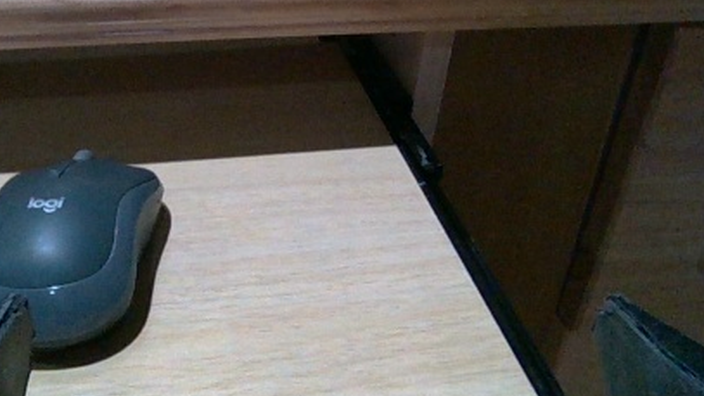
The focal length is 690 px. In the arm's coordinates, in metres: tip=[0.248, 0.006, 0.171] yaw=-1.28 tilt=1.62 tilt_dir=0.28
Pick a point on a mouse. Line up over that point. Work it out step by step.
Mouse: pixel (64, 246)
Going straight down, the gripper lands: below the picture
Error right in the picture ≈ -0.065 m
Error up in the picture ≈ 0.090 m
Picture right, in the arm's axes = (cos(yaw), sin(yaw)) = (cos(-1.28), sin(-1.28)) = (0.287, -0.958)
Picture up, in the arm's axes = (-sin(yaw), cos(yaw)) = (0.958, 0.287)
Move = error right × picture right + error up × picture up = -0.065 × (0.287, -0.958) + 0.090 × (0.958, 0.287) = (0.068, 0.088) m
Target = tip + move = (0.248, 0.006) + (0.068, 0.088) = (0.316, 0.094) m
Distance to move = √(0.068² + 0.088²) = 0.111 m
Lined up before the move (within 0.02 m)? 0.111 ≥ 0.02, so no
